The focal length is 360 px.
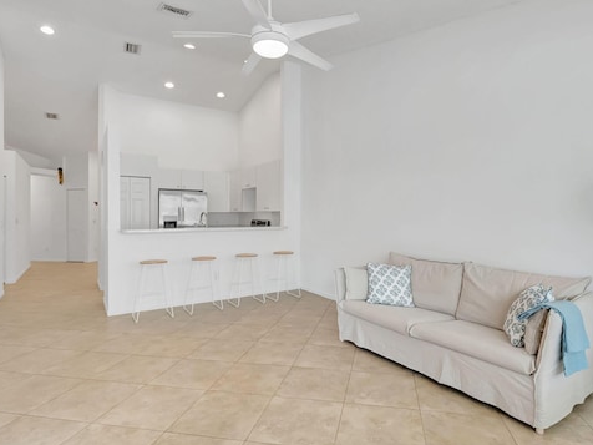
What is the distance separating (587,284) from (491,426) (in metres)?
1.31

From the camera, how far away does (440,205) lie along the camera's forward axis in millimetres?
3758

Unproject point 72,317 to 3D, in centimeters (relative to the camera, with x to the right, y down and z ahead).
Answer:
(-273, 116, 466)

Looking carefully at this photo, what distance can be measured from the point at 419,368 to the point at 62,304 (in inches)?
192

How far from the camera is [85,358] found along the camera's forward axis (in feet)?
11.0

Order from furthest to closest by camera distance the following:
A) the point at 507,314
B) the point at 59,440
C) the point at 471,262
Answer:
1. the point at 471,262
2. the point at 507,314
3. the point at 59,440

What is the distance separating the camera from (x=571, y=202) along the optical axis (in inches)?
109

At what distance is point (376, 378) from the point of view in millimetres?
2862

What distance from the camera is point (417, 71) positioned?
13.1 feet

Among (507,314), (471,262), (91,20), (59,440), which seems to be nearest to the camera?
(59,440)

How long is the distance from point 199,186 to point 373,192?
391cm

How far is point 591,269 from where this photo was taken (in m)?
2.67

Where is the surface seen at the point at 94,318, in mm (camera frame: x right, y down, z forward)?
(-2427, 1155, 4572)

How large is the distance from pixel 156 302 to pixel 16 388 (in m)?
2.08

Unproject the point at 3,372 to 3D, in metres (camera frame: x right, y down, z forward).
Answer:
(-2.35, 1.20, 3.11)

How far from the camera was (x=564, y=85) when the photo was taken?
2.80m

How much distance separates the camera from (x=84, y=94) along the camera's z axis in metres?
6.59

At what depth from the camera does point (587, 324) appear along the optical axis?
7.76ft

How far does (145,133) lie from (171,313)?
151 inches

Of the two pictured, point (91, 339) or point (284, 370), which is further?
point (91, 339)

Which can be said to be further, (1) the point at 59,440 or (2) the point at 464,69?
(2) the point at 464,69

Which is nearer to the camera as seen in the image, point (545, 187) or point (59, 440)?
point (59, 440)

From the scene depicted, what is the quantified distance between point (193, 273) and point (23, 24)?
3.92 m
